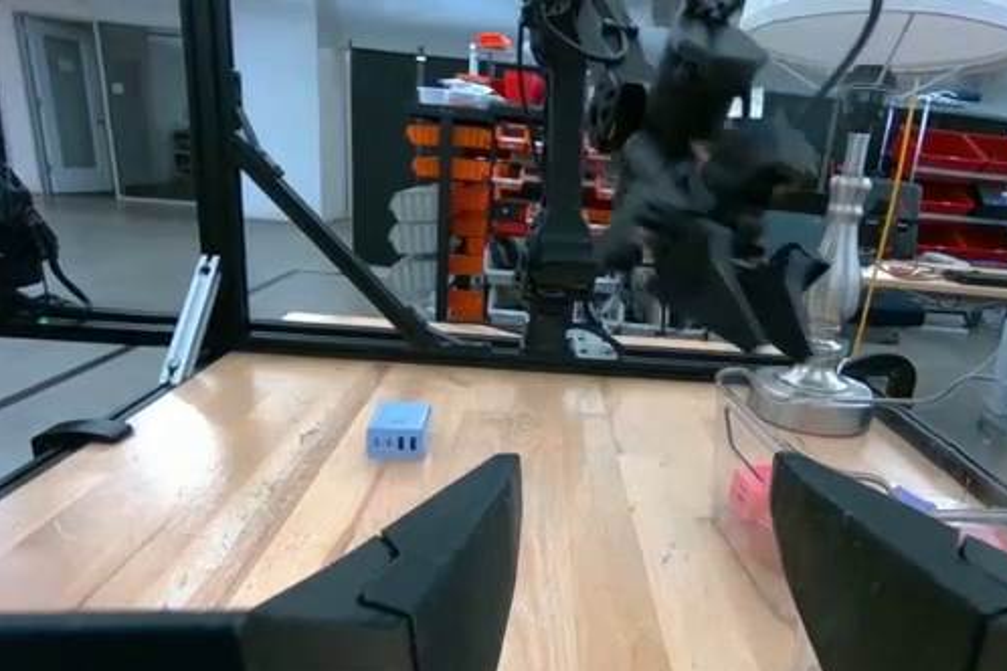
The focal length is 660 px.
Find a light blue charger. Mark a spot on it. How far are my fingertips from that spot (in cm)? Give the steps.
Where the fingertips would meet: at (645, 478), depth: about 10.9 cm
Light blue charger: at (401, 417), depth: about 53.2 cm
Forward = object depth - fingertip depth = 53.2 - 10.9 = 42.3 cm
Right of the fingertips: about -15.7 cm
Down from the fingertips: about 2.3 cm
Distance = sqrt(forward^2 + right^2 + down^2) = sqrt(42.3^2 + (-15.7)^2 + 2.3^2) = 45.2 cm
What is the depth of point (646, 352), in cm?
79.7
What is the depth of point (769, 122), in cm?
41.0
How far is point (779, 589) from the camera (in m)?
0.40
